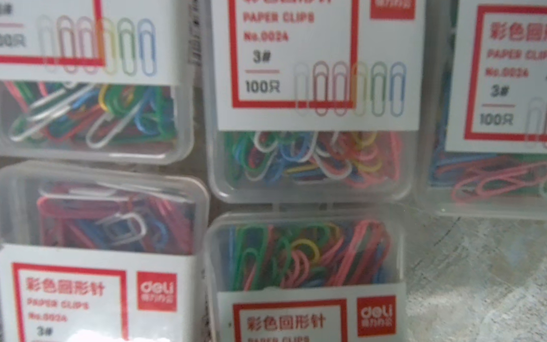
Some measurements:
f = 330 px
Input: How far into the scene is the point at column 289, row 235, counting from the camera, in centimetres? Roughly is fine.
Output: ~8 centimetres
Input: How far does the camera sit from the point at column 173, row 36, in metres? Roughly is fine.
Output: ~0.08 metres
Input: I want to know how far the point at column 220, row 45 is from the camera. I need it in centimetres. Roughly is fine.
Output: ~8 centimetres
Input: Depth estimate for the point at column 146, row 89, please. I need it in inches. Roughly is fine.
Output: ~3 inches
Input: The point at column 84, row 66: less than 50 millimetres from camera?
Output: no
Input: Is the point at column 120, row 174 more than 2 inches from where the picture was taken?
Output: yes
